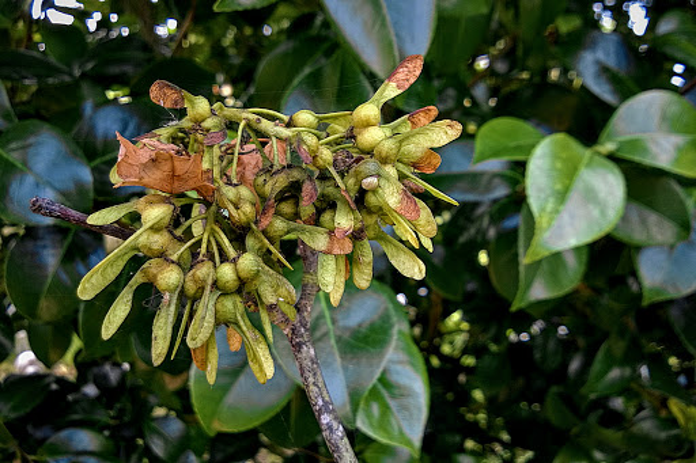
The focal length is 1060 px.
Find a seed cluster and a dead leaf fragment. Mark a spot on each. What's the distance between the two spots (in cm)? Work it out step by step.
Seed cluster: pixel (265, 208), depth ≈ 36.6 cm
Dead leaf fragment: pixel (162, 167), depth ≈ 36.7 cm
Gap in the image plane ≈ 3.9 cm
Depth gap = 36.7 - 36.6 = 0.1 cm
Distance = √(gap in the image plane² + depth gap²) = √(3.9² + 0.1²) = 3.9 cm
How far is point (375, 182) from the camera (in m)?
0.370
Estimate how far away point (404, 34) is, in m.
0.524
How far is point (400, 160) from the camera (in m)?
0.395
